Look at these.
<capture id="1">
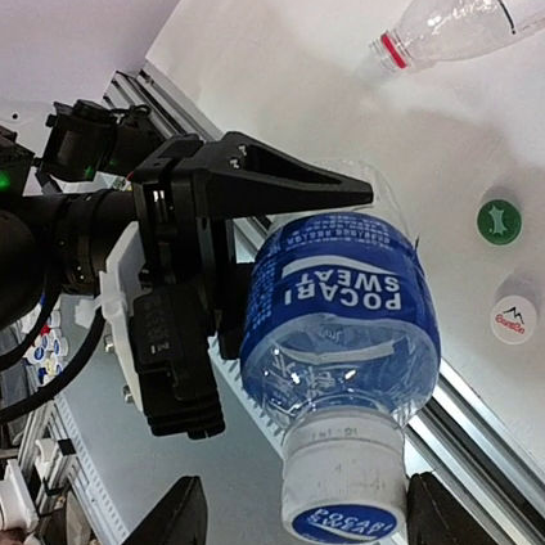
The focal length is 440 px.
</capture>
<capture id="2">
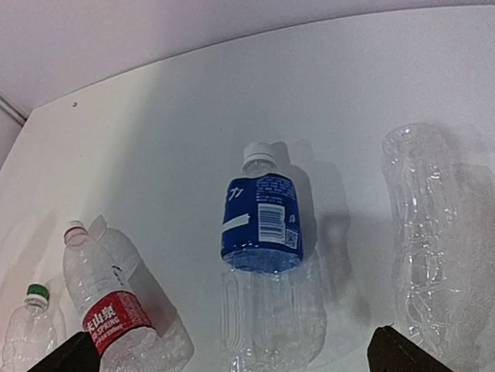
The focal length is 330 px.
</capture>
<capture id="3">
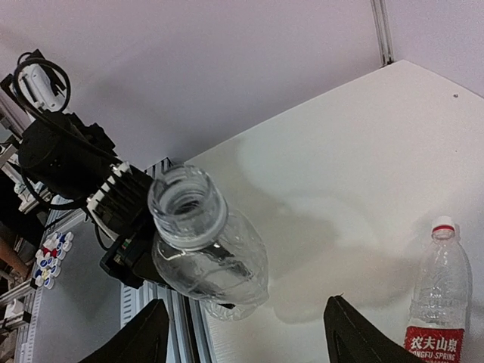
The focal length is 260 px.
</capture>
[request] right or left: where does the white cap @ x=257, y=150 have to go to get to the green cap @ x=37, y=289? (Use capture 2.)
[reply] left
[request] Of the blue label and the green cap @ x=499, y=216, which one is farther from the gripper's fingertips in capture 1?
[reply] the green cap
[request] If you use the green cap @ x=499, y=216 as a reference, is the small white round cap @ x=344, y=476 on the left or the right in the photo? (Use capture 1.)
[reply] left
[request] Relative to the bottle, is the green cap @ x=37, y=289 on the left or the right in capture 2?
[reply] left
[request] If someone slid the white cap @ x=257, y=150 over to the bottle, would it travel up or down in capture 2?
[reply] down
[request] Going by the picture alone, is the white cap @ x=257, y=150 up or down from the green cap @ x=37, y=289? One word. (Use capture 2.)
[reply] up
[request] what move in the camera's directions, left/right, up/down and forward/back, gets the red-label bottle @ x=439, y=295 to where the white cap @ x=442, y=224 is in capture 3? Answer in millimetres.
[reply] right by 6 mm, up by 86 mm and forward by 18 mm
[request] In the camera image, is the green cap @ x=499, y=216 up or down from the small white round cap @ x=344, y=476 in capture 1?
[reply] up
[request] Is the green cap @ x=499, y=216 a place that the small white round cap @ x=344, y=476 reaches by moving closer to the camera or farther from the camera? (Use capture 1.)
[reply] farther
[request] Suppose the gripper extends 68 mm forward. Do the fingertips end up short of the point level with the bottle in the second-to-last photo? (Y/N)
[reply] Y
